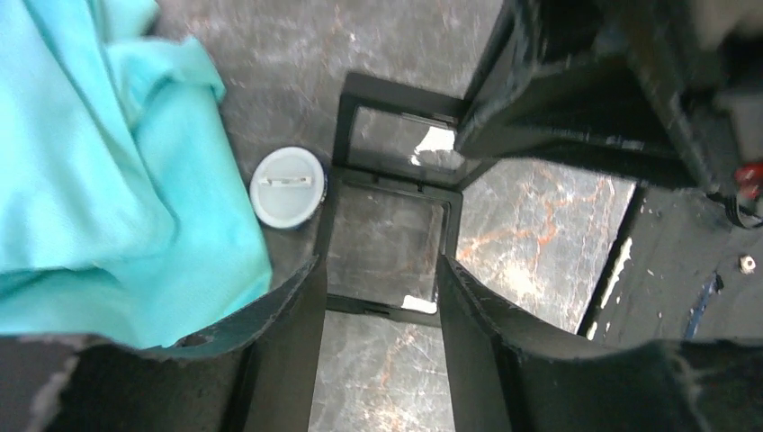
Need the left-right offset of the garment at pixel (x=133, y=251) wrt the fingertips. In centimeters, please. 10.5 centimeters to the left
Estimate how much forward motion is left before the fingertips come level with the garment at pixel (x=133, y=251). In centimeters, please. Approximately 1.2 centimeters
